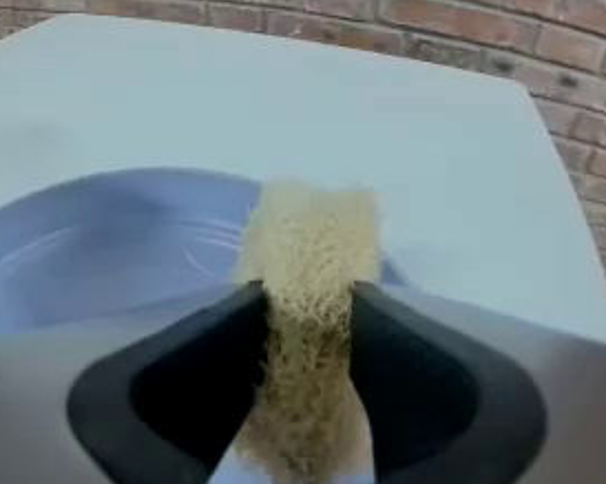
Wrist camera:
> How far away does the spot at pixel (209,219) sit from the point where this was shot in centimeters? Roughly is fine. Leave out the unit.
18
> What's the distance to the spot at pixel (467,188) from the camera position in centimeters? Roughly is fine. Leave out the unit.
23
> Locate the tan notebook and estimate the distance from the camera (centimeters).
no tan notebook in view
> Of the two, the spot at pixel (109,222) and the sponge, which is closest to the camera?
sponge
